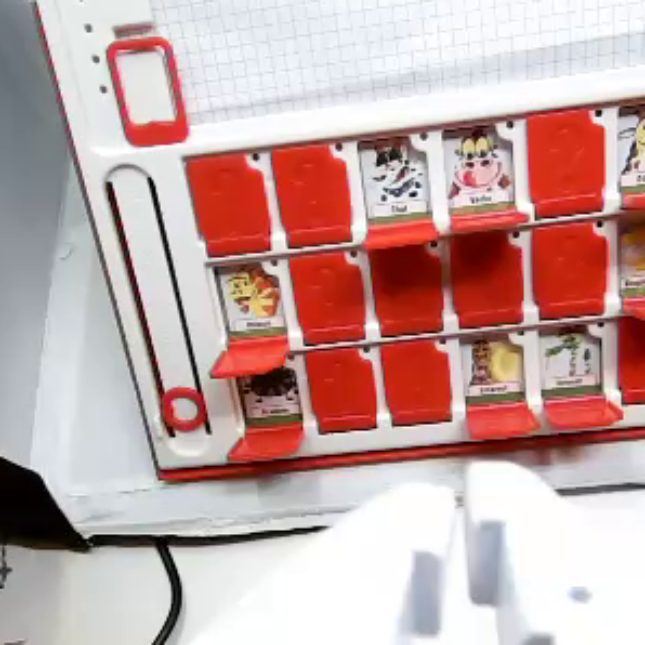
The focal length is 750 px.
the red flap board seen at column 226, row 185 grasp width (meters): 0.027
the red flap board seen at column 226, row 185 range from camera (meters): 0.282
